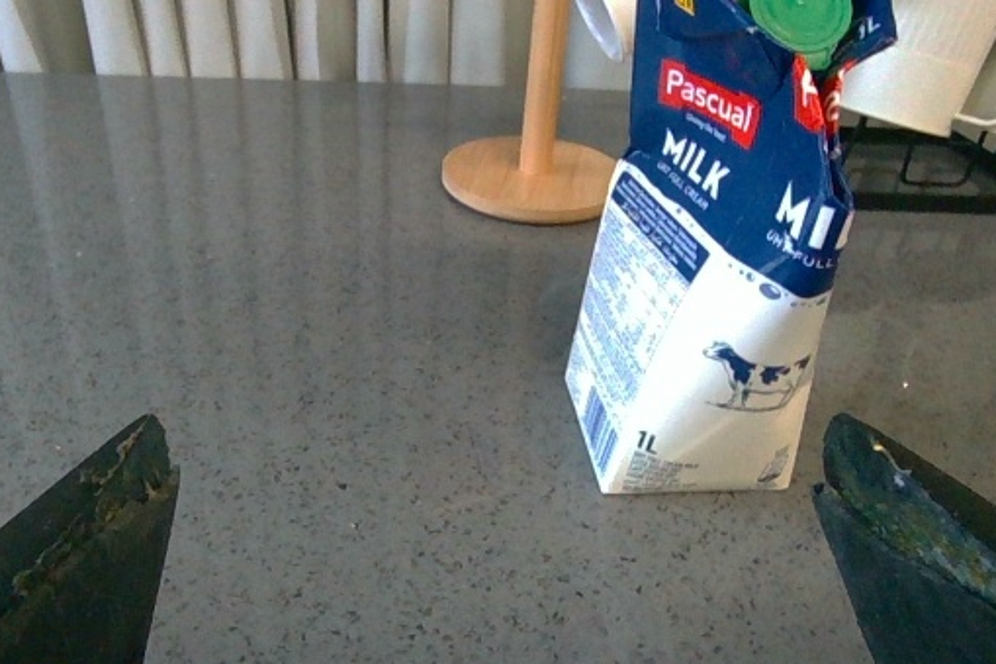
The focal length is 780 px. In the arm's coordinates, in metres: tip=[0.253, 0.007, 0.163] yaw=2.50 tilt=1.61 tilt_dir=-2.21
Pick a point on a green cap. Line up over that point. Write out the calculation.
Green cap: pixel (797, 0)
Spot straight below the gripper: below the picture
Offset right in the picture ≈ 0.100 m
Offset up in the picture ≈ 0.151 m
Picture right, in the arm's axes = (cos(yaw), sin(yaw)) = (cos(2.50), sin(2.50)) = (-0.801, 0.598)
Picture up, in the arm's axes = (-sin(yaw), cos(yaw)) = (-0.598, -0.801)
Move = offset right * picture right + offset up * picture up = 0.100 * (-0.801, 0.598) + 0.151 * (-0.598, -0.801) = (-0.170, -0.061) m
Target = tip + move = (0.253, 0.007) + (-0.170, -0.061) = (0.083, -0.054) m
Distance to move = sqrt((-0.170)^2 + (-0.061)^2) = 0.181 m
Already lined up (within 0.02 m)? 0.181 >= 0.02, so no
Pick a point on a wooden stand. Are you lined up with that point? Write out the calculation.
Wooden stand: pixel (533, 177)
Spot straight below the gripper: below the picture
Offset right in the picture ≈ 0.079 m
Offset up in the picture ≈ 0.417 m
Picture right, in the arm's axes = (cos(yaw), sin(yaw)) = (cos(2.50), sin(2.50)) = (-0.801, 0.598)
Picture up, in the arm's axes = (-sin(yaw), cos(yaw)) = (-0.598, -0.801)
Move = offset right * picture right + offset up * picture up = 0.079 * (-0.801, 0.598) + 0.417 * (-0.598, -0.801) = (-0.313, -0.287) m
Target = tip + move = (0.253, 0.007) + (-0.313, -0.287) = (-0.060, -0.280) m
Distance to move = sqrt((-0.313)^2 + (-0.287)^2) = 0.425 m
Lined up (within 0.02 m)? 0.425 >= 0.02, so no
